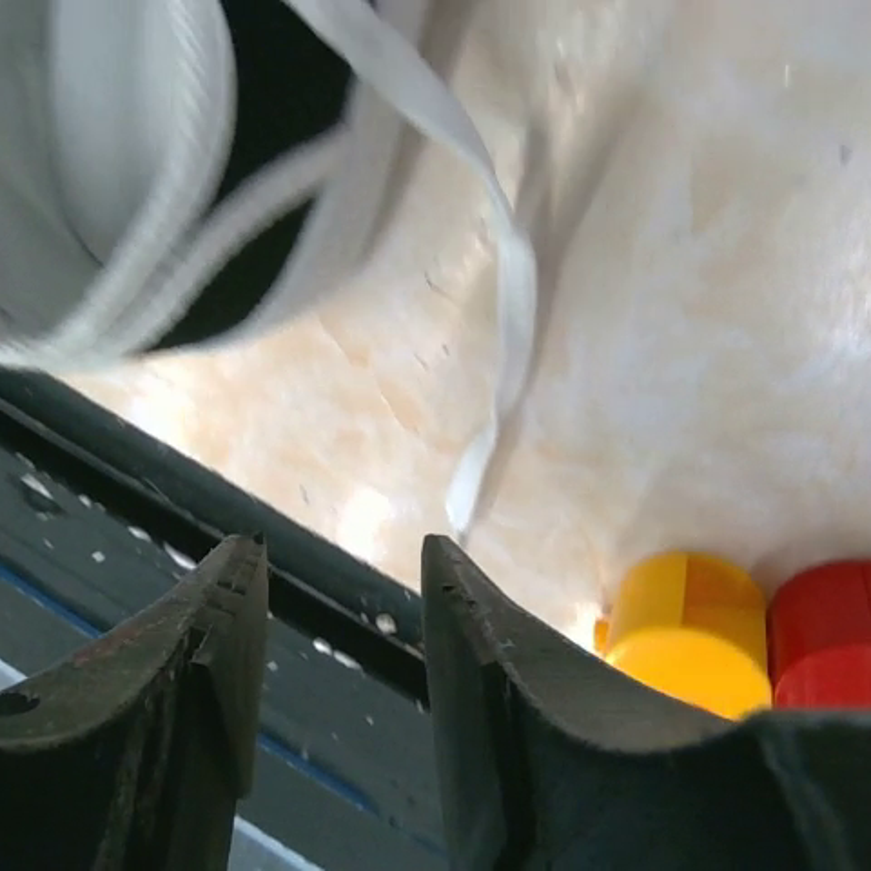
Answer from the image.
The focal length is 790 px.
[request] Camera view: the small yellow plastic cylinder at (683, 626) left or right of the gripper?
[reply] right
